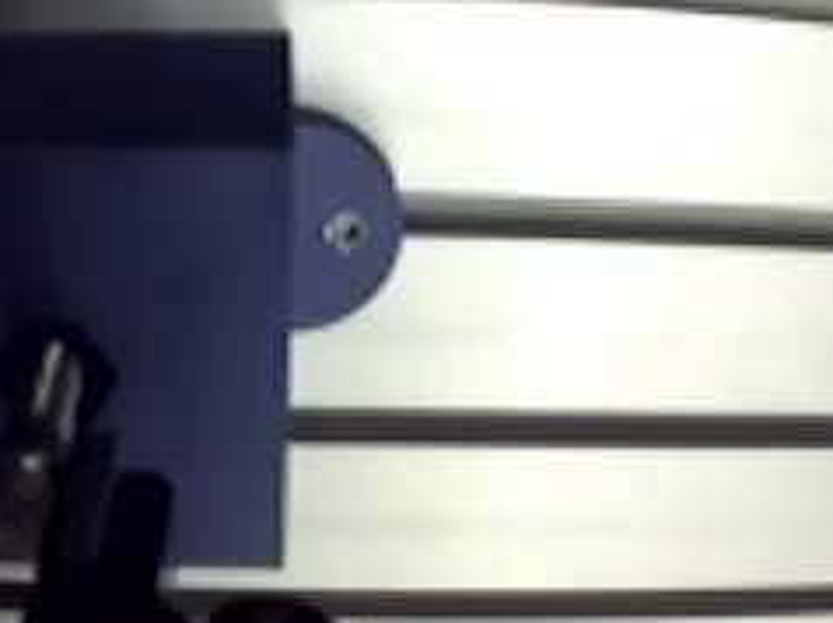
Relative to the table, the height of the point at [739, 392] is 0.0 centimetres.
